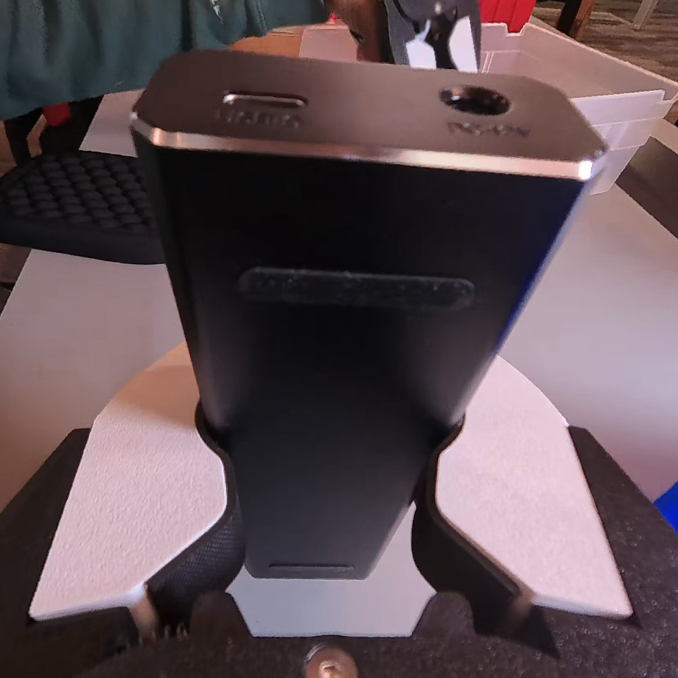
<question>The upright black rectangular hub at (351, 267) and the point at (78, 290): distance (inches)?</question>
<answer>12.1 inches</answer>
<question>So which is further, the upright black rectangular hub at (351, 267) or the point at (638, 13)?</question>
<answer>the point at (638, 13)</answer>
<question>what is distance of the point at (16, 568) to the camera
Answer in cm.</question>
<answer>6.2 centimetres</answer>
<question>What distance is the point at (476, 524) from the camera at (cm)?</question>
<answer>7.0 centimetres</answer>
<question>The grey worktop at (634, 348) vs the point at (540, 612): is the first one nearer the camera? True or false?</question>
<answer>false</answer>
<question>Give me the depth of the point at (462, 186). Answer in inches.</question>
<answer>1.9 inches</answer>
